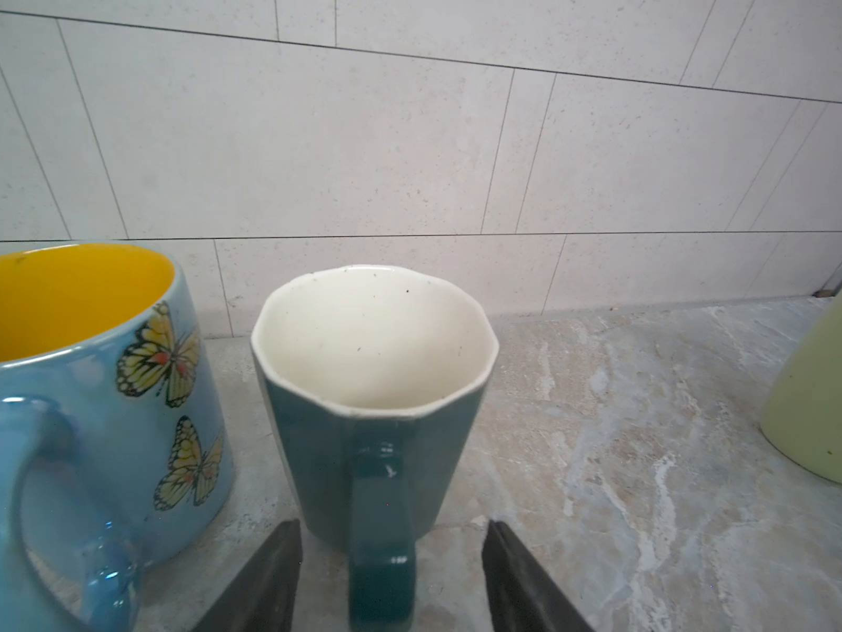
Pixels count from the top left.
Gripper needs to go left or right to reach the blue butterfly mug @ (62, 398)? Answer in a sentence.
To reach the blue butterfly mug @ (62, 398), the hand has to go left.
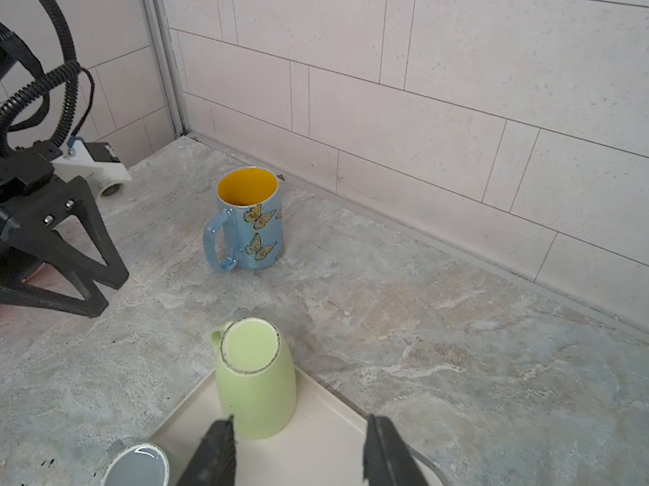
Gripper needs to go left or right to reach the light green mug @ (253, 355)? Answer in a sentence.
To reach the light green mug @ (253, 355), the hand has to go left.
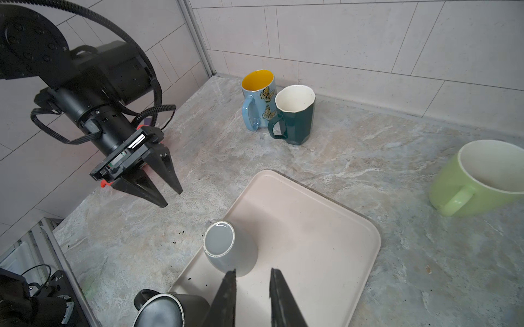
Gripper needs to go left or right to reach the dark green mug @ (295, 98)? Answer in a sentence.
To reach the dark green mug @ (295, 98), the hand has to go right.
